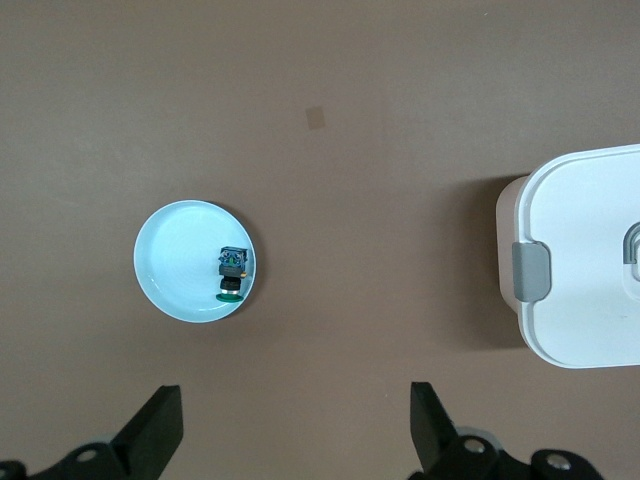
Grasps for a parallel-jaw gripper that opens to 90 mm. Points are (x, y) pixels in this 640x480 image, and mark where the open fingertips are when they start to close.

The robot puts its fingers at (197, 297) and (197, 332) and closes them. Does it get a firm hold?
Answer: Yes

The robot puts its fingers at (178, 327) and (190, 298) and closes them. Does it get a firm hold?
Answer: Yes

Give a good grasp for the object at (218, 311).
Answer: [[217, 263], [262, 277]]

